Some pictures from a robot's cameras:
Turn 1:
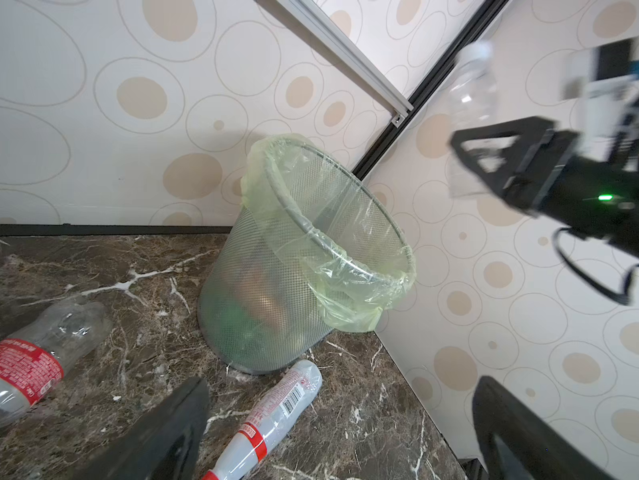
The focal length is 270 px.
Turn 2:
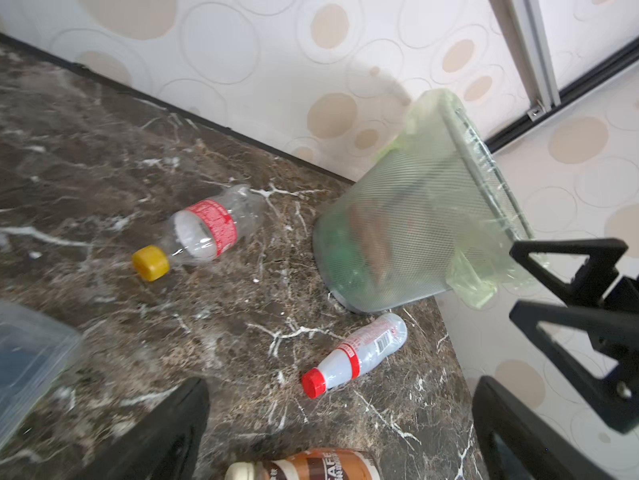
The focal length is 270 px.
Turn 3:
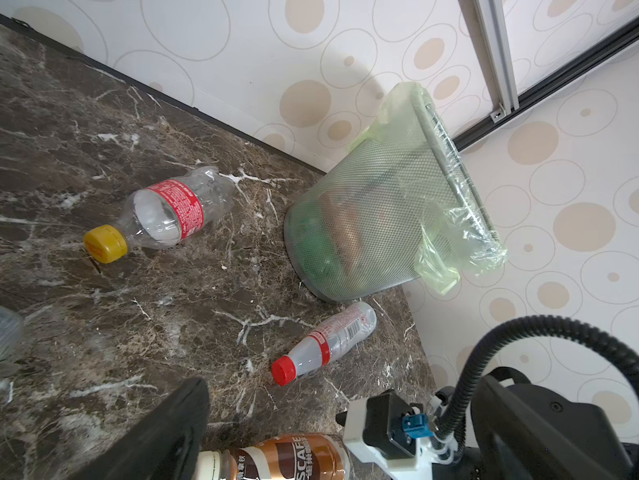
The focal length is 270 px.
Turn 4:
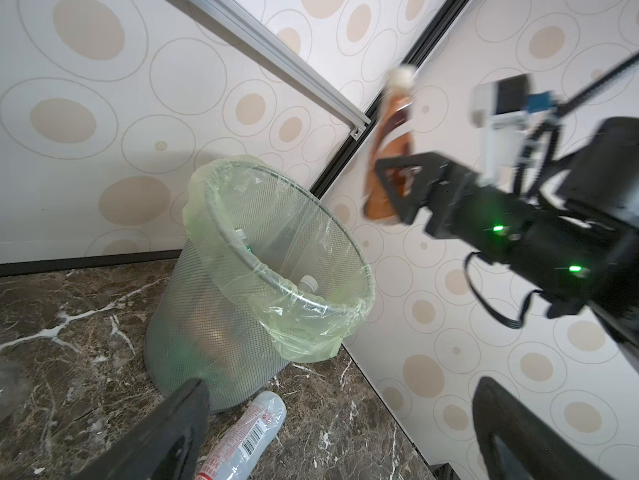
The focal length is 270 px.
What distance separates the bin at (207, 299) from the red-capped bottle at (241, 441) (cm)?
~19.9 cm
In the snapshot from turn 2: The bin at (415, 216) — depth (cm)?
The camera is 33.0 cm from the bin at (415, 216).
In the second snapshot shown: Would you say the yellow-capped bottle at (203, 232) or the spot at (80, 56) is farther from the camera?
It's the spot at (80, 56).
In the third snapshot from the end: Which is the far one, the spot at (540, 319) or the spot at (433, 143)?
That's the spot at (433, 143).
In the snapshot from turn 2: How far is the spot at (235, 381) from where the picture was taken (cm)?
Roughly 30.6 cm from the viewpoint.
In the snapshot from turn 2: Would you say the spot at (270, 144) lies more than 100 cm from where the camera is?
No
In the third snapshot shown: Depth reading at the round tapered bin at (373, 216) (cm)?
Looks like 35.7 cm.
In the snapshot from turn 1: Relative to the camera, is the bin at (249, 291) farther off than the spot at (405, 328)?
No
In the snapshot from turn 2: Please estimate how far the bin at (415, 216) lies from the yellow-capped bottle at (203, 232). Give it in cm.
It comes to 24.7 cm.
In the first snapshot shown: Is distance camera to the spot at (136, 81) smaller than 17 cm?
No
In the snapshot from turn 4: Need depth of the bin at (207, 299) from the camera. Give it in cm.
Roughly 31.3 cm from the viewpoint.
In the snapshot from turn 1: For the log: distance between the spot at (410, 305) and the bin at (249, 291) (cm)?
Just about 51.6 cm.
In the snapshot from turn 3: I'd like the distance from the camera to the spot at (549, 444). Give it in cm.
6.1 cm.
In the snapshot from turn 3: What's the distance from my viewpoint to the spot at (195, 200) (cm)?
About 30.5 cm.
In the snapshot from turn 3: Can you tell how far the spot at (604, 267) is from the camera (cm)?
About 53.3 cm from the camera.
